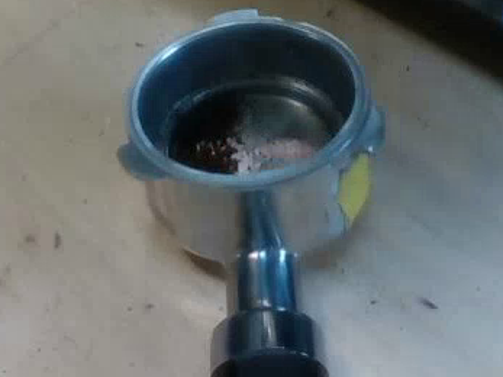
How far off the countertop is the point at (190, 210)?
2.7cm
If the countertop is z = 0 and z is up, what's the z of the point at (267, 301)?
2.2cm
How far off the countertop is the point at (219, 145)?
1.7cm
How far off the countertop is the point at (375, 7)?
0.0cm
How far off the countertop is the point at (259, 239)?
2.4cm
